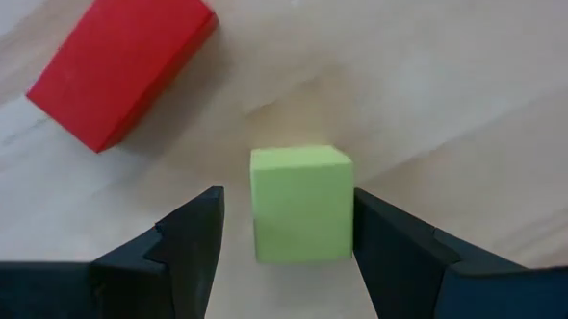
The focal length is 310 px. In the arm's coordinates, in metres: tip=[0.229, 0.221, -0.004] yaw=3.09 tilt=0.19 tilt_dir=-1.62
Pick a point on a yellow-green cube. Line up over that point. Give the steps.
Yellow-green cube: pixel (300, 202)
Going straight down, the gripper lands at: (290, 203)
Gap right in the picture ≈ 0.001 m
Gap up in the picture ≈ 0.008 m
Picture right, in the arm's axes = (cos(yaw), sin(yaw)) = (cos(3.09), sin(3.09)) = (-0.999, 0.052)
Picture up, in the arm's axes = (-sin(yaw), cos(yaw)) = (-0.052, -0.999)
Move = gap right × picture right + gap up × picture up = 0.001 × (-0.999, 0.052) + 0.008 × (-0.052, -0.999) = (-0.001, -0.008) m
Goal = tip + move = (0.229, 0.221) + (-0.001, -0.008) = (0.228, 0.213) m
Distance to move = √((-0.001)² + (-0.008)²) = 0.008 m
Lined up before moving (within 0.02 m)? 0.008 < 0.02, so yes
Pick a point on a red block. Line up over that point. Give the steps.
Red block: pixel (121, 60)
Going straight down, the gripper lands at: (290, 203)
Gap right in the picture ≈ -0.051 m
Gap up in the picture ≈ 0.047 m
Picture right, in the arm's axes = (cos(yaw), sin(yaw)) = (cos(3.09), sin(3.09)) = (-0.999, 0.052)
Picture up, in the arm's axes = (-sin(yaw), cos(yaw)) = (-0.052, -0.999)
Move = gap right × picture right + gap up × picture up = -0.051 × (-0.999, 0.052) + 0.047 × (-0.052, -0.999) = (0.049, -0.050) m
Goal = tip + move = (0.229, 0.221) + (0.049, -0.050) = (0.278, 0.171) m
Distance to move = √(0.049² + (-0.050)²) = 0.070 m
Lined up before moving (within 0.02 m)? 0.070 ≥ 0.02, so no
